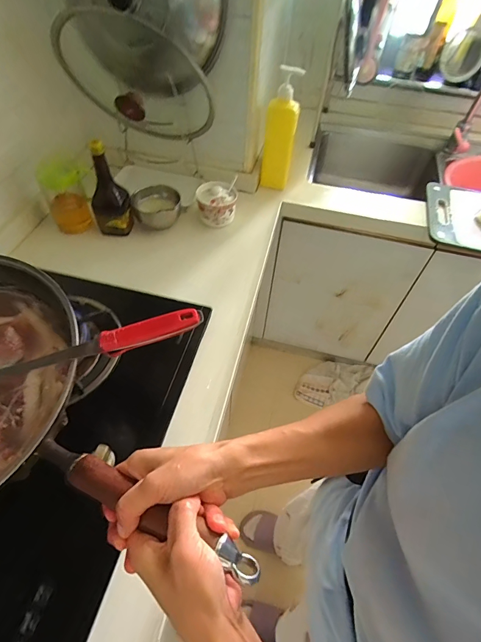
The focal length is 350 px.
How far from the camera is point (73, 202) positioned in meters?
0.779

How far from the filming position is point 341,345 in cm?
141.2

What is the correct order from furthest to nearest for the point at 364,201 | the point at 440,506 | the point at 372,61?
the point at 372,61
the point at 364,201
the point at 440,506

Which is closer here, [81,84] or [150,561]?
[150,561]

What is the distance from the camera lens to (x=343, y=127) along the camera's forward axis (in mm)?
1262

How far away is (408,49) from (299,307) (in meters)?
0.902

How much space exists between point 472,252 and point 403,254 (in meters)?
0.168

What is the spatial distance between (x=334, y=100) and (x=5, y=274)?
3.954ft

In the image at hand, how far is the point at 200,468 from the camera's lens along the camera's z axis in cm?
30.0

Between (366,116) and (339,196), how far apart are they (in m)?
0.477

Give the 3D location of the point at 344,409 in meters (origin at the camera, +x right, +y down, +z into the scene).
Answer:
(0.106, 0.090, 0.359)

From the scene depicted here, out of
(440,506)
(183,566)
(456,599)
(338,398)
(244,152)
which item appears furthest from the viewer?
(338,398)

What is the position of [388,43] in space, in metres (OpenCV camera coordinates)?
(0.496, -0.930, 1.148)

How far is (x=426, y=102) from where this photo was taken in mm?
1156

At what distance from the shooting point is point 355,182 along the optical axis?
1289 mm

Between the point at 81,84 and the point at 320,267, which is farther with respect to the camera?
the point at 320,267

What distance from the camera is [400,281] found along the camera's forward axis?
1.072m

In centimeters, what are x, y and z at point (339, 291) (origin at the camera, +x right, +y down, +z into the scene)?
(33.4, -10.1, 117.0)

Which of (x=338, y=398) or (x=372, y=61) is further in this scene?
(x=338, y=398)

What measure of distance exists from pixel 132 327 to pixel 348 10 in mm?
962

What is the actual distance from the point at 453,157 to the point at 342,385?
37.17 inches

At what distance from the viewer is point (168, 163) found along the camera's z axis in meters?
0.915

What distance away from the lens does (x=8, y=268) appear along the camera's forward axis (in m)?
0.460
